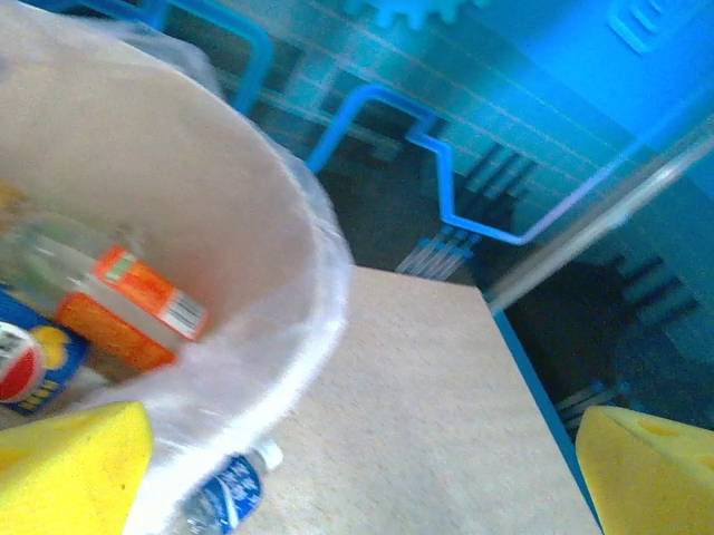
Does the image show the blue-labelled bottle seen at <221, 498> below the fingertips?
Yes.
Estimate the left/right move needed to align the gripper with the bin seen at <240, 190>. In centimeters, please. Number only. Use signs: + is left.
+8.5
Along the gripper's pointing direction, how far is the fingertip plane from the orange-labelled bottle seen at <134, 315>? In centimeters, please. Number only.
15.1
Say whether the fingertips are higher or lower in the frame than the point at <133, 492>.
Higher.
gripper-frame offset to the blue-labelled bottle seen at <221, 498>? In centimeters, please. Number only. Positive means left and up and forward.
(+11.5, -25.7, +15.9)
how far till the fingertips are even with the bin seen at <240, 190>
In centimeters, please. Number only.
22.1
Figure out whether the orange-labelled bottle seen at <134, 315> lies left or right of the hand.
left
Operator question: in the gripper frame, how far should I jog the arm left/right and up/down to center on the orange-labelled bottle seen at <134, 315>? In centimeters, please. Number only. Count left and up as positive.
(+14.0, -7.3)
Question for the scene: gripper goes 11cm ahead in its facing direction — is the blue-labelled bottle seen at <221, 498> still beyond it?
Yes.
